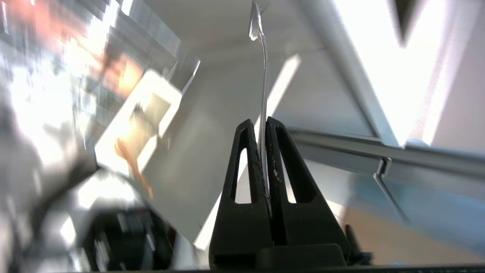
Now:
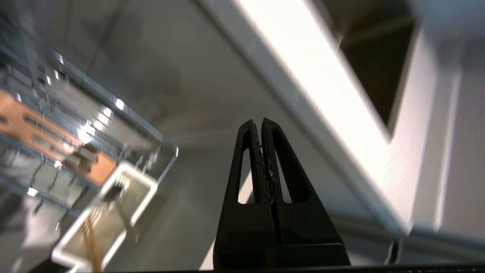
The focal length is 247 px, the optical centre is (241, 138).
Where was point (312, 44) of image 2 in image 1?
out of view
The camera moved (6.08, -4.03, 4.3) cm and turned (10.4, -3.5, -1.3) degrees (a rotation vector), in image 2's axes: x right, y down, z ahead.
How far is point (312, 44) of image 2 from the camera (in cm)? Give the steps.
Match in image 1: out of view, so can't triangulate
Depth by eye ≈ 33.4 cm
